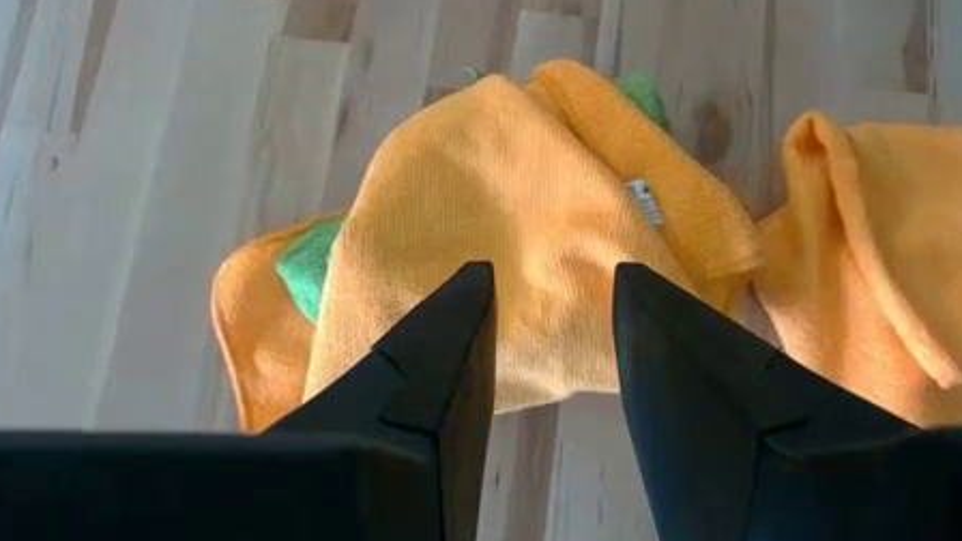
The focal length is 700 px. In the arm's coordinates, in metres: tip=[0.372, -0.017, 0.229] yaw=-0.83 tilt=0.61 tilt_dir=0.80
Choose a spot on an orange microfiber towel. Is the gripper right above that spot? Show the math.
Orange microfiber towel: pixel (494, 205)
Spot straight below the gripper: (544, 339)
Error right in the picture ≈ -0.021 m
Error up in the picture ≈ 0.059 m
Picture right, in the arm's axes = (cos(yaw), sin(yaw)) = (cos(-0.83), sin(-0.83)) = (0.675, -0.738)
Picture up, in the arm's axes = (-sin(yaw), cos(yaw)) = (0.738, 0.675)
Move = error right × picture right + error up × picture up = -0.021 × (0.675, -0.738) + 0.059 × (0.738, 0.675) = (0.029, 0.055) m
New position = tip + move = (0.372, -0.017) + (0.029, 0.055) = (0.401, 0.038) m
Length of the move = √(0.029² + 0.055²) = 0.062 m
Lined up (within 0.02 m)? 0.062 ≥ 0.02, so no
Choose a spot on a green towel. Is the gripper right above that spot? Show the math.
Green towel: pixel (305, 267)
Spot straight below the gripper: (544, 339)
Error right in the picture ≈ -0.110 m
Error up in the picture ≈ 0.034 m
Picture right, in the arm's axes = (cos(yaw), sin(yaw)) = (cos(-0.83), sin(-0.83)) = (0.675, -0.738)
Picture up, in the arm's axes = (-sin(yaw), cos(yaw)) = (0.738, 0.675)
Move = error right × picture right + error up × picture up = -0.110 × (0.675, -0.738) + 0.034 × (0.738, 0.675) = (-0.049, 0.104) m
New position = tip + move = (0.372, -0.017) + (-0.049, 0.104) = (0.323, 0.087) m
Length of the move = √((-0.049)² + 0.104²) = 0.115 m
Lined up (within 0.02 m)? 0.115 ≥ 0.02, so no
